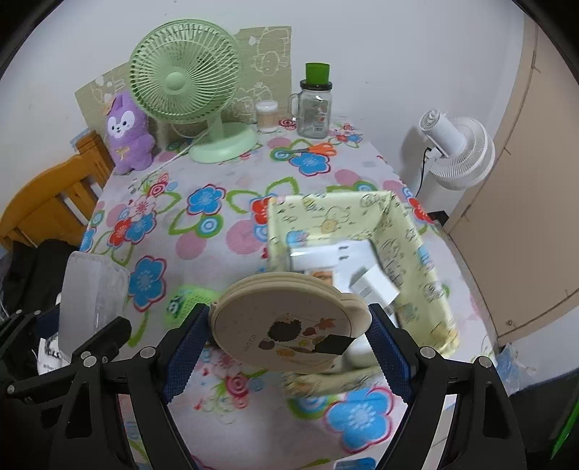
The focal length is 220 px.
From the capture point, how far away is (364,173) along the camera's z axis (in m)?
0.421

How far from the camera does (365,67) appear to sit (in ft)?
1.520

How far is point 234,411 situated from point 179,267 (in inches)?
8.58

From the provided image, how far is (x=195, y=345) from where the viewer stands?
0.090m

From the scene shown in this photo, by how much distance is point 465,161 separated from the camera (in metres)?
0.500

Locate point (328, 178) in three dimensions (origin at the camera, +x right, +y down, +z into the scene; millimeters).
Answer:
(79, -134, 411)

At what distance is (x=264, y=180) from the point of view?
0.411 m

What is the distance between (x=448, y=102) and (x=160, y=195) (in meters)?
1.026

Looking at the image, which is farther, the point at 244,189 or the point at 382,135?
the point at 382,135

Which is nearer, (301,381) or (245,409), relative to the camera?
(301,381)

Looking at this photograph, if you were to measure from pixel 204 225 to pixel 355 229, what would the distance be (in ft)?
0.788

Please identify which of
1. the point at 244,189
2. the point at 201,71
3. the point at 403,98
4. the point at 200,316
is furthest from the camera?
the point at 403,98

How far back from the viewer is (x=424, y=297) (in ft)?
0.619

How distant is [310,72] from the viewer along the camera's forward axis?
36.8 centimetres

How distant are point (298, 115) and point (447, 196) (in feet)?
3.731

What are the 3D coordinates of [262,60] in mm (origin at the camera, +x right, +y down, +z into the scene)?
(-65, -474, 416)

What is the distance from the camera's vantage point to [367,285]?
23.9 cm
